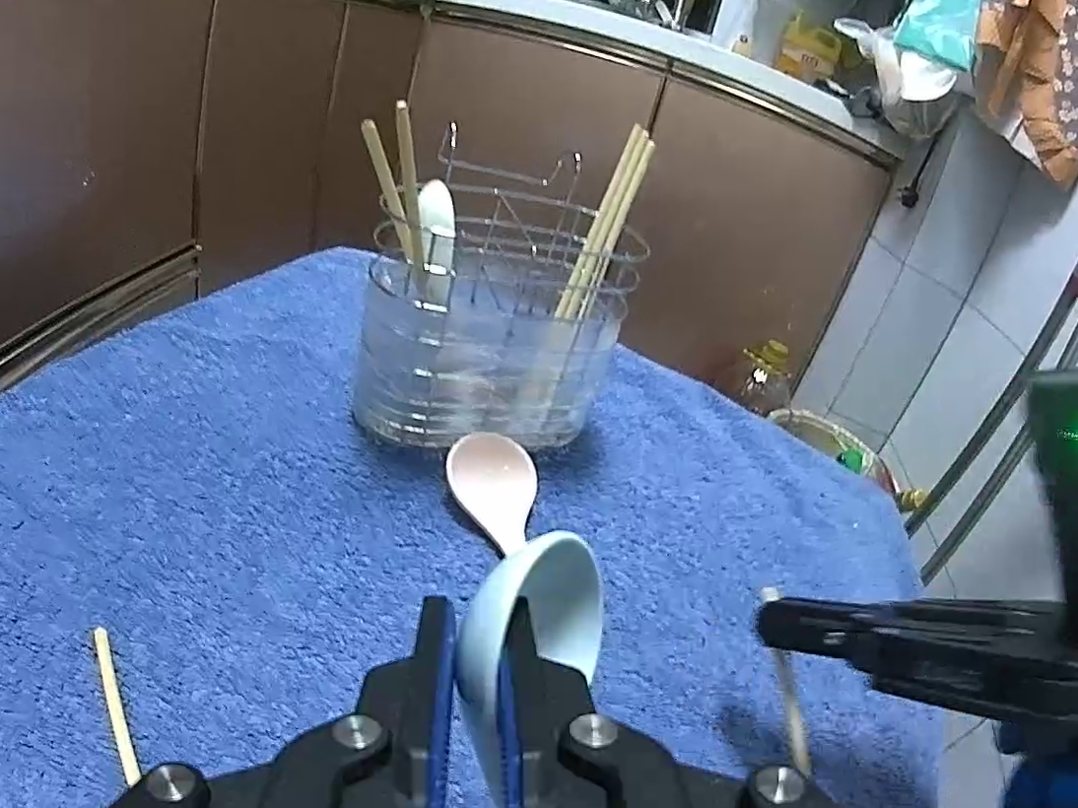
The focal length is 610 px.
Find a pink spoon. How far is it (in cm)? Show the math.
Location: (493, 477)
Edges: (459, 439), (527, 520)
Span in the image = √((527 − 459)² + (520 − 439)²) = 106 px
Real span ≈ 5.6 cm
Distance = focal length × real span ÷ span in the image = 610 × 5.6 ÷ 106 = 32.2 cm
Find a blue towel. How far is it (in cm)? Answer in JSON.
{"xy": [23, 502], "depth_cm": 24.7}
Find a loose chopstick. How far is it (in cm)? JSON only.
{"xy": [116, 706], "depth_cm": 18.6}
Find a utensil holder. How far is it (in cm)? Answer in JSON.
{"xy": [486, 354], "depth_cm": 30.9}
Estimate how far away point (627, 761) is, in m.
0.07
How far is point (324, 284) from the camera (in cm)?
50.0
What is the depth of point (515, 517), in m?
0.31
